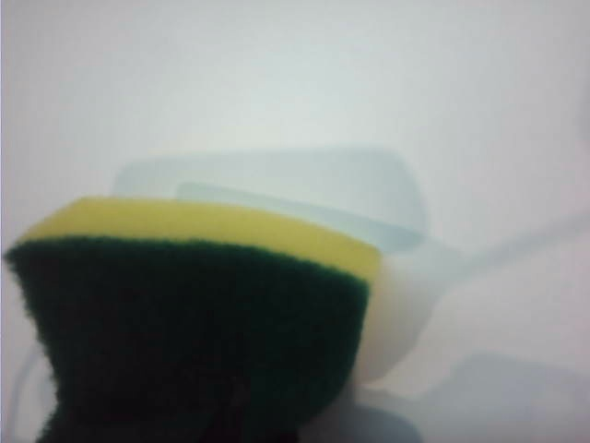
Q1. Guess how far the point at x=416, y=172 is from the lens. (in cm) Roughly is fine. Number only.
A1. 9

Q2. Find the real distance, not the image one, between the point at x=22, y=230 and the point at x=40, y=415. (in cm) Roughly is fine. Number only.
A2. 6

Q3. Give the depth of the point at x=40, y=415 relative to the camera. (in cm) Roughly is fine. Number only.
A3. 13

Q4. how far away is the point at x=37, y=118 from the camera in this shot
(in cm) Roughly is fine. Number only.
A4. 13

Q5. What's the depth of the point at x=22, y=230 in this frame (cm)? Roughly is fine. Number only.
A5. 13

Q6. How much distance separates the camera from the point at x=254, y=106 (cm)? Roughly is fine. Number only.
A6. 10

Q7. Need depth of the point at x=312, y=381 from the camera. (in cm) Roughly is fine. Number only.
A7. 8

